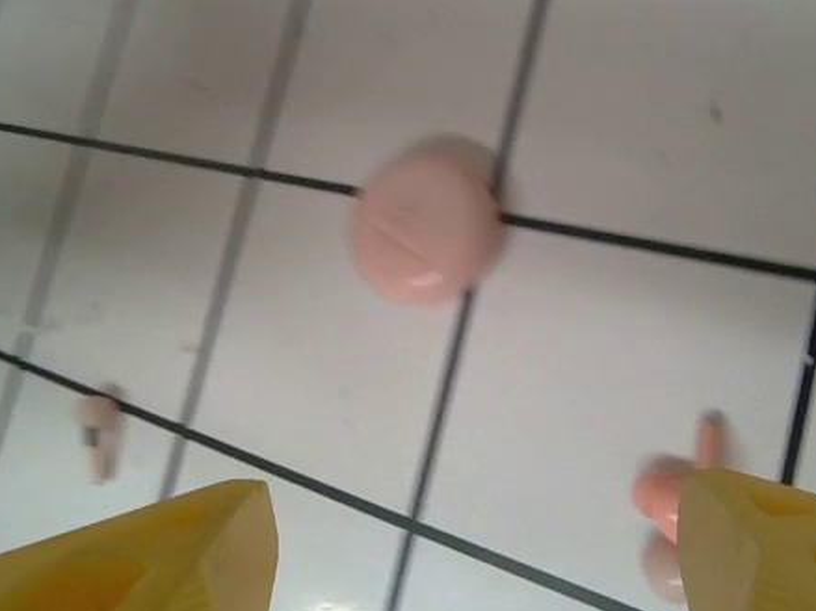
Q1. Can you tell whether the pale pink round disc at pixel (426, 216) is broader than 2.5 centimeters? Answer yes or no.
A1. Yes

Q2. Range to the pale pink round disc at pixel (426, 216)?
A2. 22.3 centimeters

